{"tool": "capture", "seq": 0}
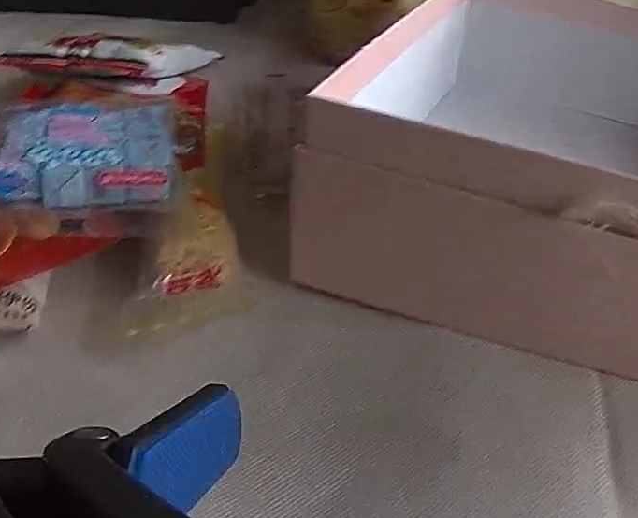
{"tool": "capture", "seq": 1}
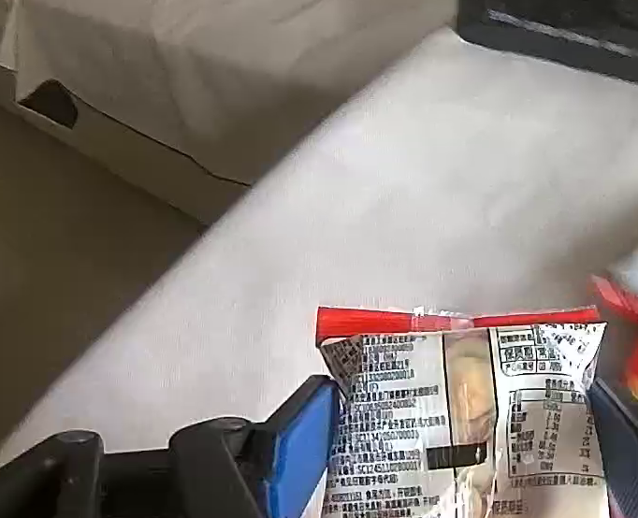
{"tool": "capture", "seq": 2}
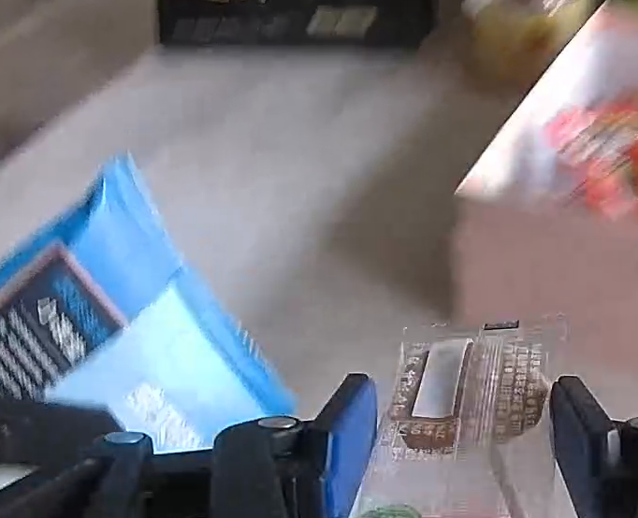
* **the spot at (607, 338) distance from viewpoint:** 240 millimetres
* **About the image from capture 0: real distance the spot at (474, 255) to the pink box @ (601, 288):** 39 millimetres
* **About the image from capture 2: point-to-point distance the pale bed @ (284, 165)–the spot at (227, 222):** 56 millimetres
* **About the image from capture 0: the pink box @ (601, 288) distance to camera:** 192 millimetres
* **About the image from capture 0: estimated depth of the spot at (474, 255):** 205 millimetres
